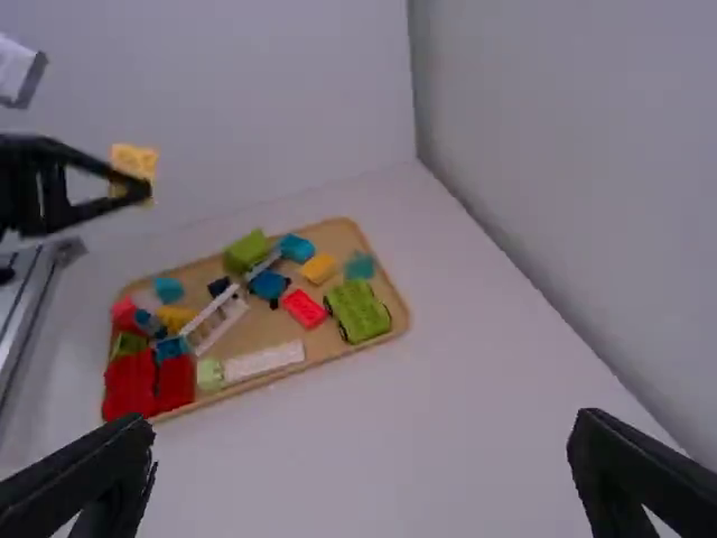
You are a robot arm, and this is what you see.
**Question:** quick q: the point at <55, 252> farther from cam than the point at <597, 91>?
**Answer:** Yes

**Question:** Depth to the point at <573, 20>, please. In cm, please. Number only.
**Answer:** 41

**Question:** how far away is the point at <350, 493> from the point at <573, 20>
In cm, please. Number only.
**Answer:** 49

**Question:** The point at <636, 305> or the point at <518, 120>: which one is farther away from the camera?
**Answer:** point at <518, 120>

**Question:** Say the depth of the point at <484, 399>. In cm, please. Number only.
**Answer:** 46

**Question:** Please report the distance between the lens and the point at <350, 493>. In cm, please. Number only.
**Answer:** 41

